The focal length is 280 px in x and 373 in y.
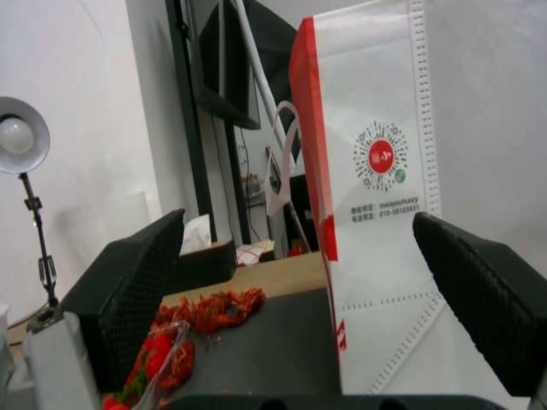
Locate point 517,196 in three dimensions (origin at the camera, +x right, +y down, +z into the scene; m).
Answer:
(0.185, -0.006, 0.209)

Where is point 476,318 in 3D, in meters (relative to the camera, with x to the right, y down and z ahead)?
(0.065, 0.027, 0.089)

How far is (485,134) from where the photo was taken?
212 millimetres

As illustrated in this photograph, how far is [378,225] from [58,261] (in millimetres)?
1052

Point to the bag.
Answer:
[376,171]

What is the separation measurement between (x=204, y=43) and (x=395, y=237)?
72.3 centimetres

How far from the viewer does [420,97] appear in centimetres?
22.8

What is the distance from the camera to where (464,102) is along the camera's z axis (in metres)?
0.216

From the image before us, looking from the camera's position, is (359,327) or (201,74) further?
(201,74)

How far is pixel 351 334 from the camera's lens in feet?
0.812

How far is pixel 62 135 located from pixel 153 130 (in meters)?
0.288

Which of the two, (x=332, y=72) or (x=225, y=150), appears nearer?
(x=332, y=72)

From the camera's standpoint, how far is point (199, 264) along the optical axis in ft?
2.488

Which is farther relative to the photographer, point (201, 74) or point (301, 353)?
point (201, 74)

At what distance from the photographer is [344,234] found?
0.243m

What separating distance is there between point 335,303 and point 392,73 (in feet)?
0.512

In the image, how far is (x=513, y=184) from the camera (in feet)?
0.685

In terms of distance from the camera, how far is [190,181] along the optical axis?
1.047 m
